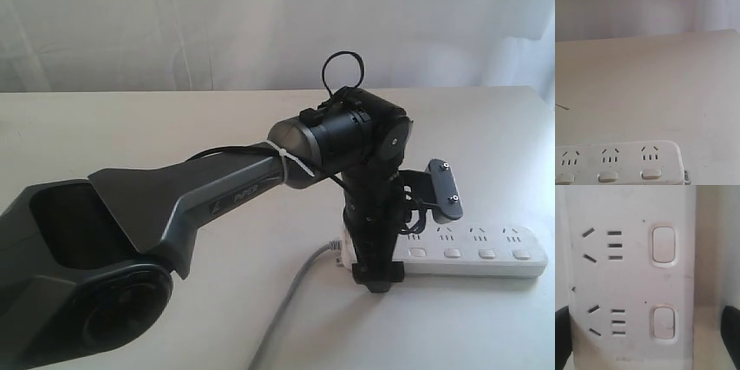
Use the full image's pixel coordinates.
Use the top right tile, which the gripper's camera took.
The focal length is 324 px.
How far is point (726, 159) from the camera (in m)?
0.335
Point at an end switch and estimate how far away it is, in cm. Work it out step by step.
Pixel: (652, 174)
Endpoints: (641, 174), (661, 174)
Size in pixels = 661 - 641 = 20 px
True size ~ 1.8 cm
Distance from the camera = focal length * true size / size in pixels = 324 * 1.8 / 20 = 29.2 cm
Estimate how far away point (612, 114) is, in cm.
42.0
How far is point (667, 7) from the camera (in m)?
0.669
